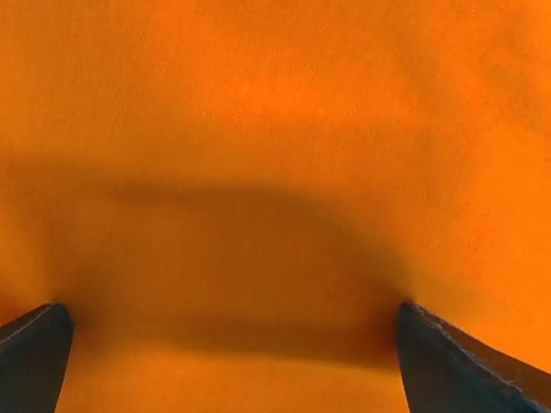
<question>In gripper-forward terms, how far away is the cloth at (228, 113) from the tips, in cm?</question>
<answer>2.3 cm more.</answer>
